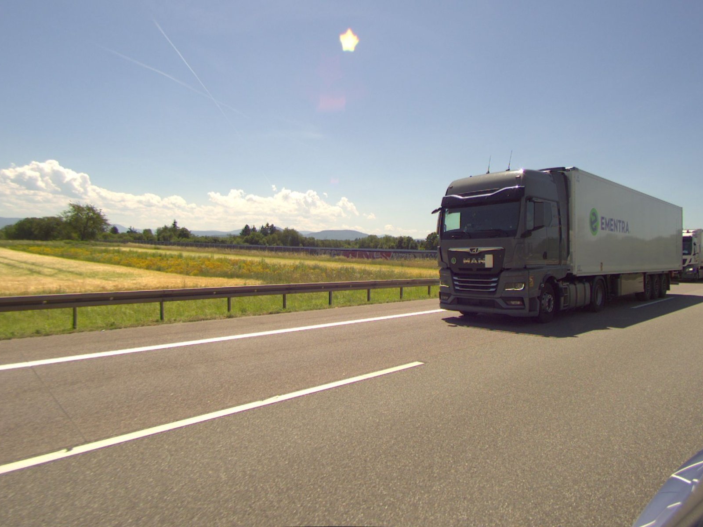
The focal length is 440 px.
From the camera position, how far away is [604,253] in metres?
13.4

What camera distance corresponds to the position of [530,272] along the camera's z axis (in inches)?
408

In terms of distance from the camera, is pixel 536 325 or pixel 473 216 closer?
pixel 536 325

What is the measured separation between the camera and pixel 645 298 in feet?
56.3

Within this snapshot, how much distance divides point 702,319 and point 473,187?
6.45 metres

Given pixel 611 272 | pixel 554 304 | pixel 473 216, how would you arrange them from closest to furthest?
pixel 554 304
pixel 473 216
pixel 611 272

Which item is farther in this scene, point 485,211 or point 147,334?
point 485,211

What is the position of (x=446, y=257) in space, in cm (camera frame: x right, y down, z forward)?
(257, -16, 1197)

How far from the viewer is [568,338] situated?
28.1ft

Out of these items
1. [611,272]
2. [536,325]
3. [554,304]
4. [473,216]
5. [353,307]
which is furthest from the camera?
[611,272]

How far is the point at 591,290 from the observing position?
12785mm

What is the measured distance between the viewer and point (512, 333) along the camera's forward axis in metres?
9.13

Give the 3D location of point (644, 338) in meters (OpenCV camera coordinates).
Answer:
(5.59, 1.38, 8.55)

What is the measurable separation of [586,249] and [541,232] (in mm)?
2625

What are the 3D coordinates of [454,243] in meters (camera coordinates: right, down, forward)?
(2.75, -0.50, 11.69)

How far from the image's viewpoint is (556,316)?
11519 mm

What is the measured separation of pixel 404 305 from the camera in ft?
47.5

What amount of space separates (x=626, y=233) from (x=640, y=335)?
7.23 m

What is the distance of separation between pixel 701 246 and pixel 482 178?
31.1 meters

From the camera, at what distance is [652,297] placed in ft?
57.4

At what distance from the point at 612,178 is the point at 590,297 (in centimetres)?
387

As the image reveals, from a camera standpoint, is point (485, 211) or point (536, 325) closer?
point (536, 325)

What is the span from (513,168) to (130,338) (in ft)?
31.3
